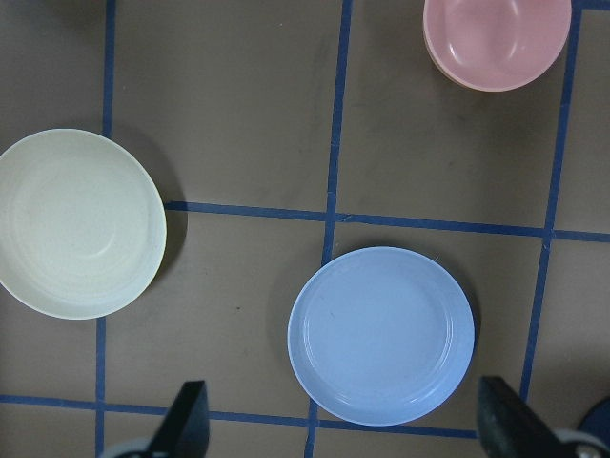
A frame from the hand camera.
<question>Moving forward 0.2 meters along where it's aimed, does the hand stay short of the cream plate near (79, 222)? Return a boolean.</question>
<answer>True</answer>
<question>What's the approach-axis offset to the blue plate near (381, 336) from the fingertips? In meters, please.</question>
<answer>0.325 meters.</answer>
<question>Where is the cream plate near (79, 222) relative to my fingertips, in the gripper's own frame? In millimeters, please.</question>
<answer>Left: 258 millimeters, then up: 29 millimeters, then forward: 322 millimeters.</answer>
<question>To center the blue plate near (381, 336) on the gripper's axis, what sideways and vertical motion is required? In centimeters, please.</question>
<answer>Right: 7.0 centimeters, then down: 9.8 centimeters.</answer>
